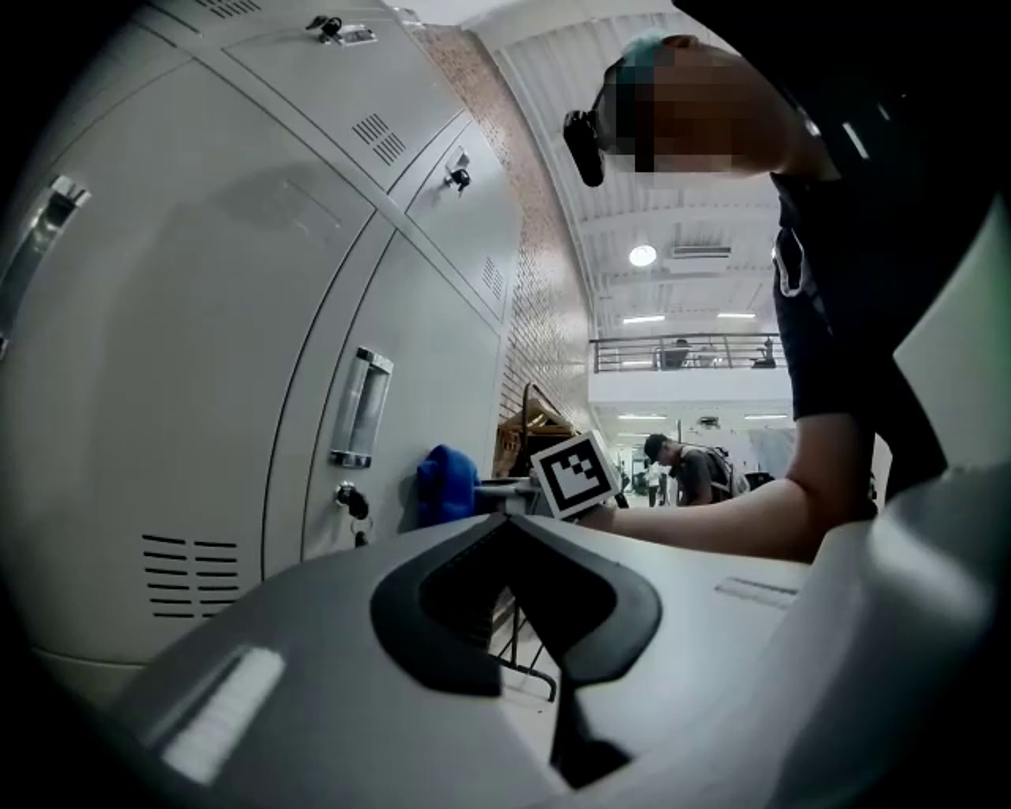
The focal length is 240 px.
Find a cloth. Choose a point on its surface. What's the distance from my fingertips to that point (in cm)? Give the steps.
Where the fingertips would meet: at (523, 511), depth ≈ 11.0 cm
Cloth: at (446, 484), depth ≈ 23.4 cm
Ahead = object depth − fingertip depth = 23.4 − 11.0 = 12.4 cm
Right of the fingertips ≈ -7.0 cm
Down from the fingertips ≈ 3.1 cm
Total distance = √(ahead² + right² + down²) = √(12.4² + (-7.0)² + 3.1²) = 14.6 cm
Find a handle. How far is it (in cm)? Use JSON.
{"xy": [362, 410], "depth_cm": 19.5}
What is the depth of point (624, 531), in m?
0.200
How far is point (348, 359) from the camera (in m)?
0.182
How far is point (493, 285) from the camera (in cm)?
42.3
